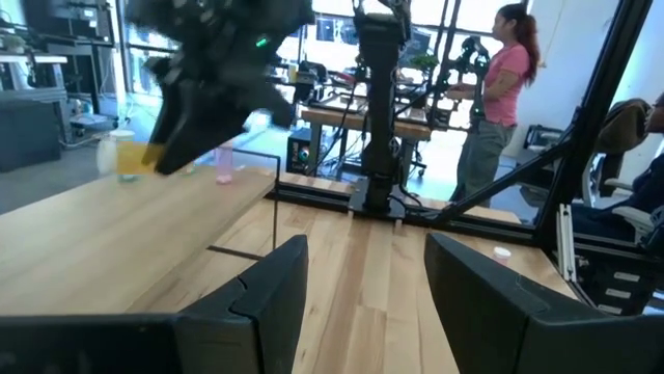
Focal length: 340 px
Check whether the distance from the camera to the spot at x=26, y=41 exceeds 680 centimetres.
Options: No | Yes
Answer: No
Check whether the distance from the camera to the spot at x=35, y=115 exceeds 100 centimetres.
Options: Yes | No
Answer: Yes
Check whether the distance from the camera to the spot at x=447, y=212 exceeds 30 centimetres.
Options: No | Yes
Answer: Yes
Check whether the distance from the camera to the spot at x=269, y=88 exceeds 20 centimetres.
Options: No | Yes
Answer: Yes
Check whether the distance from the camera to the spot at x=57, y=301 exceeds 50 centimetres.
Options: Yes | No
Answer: No
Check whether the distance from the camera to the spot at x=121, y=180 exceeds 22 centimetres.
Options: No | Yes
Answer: Yes
